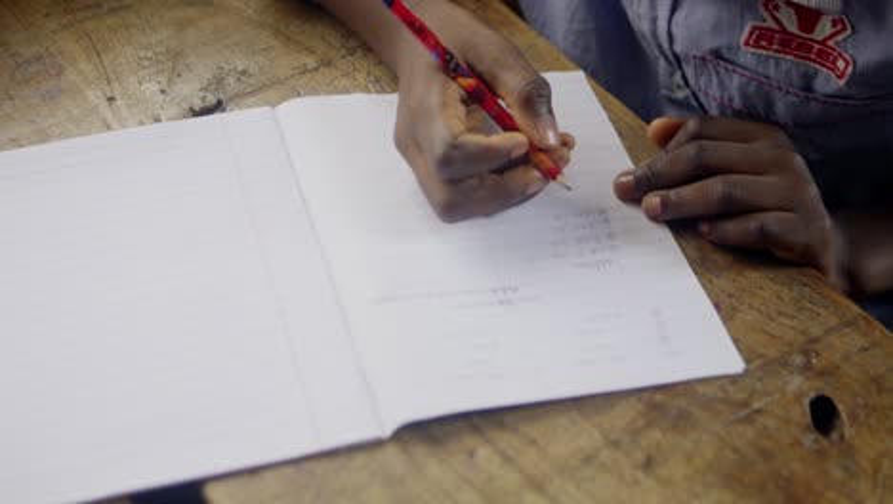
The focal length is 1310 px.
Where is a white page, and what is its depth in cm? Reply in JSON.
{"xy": [497, 272], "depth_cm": 50.7}
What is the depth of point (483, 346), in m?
0.482
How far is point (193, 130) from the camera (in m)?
0.552
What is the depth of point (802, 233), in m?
0.526
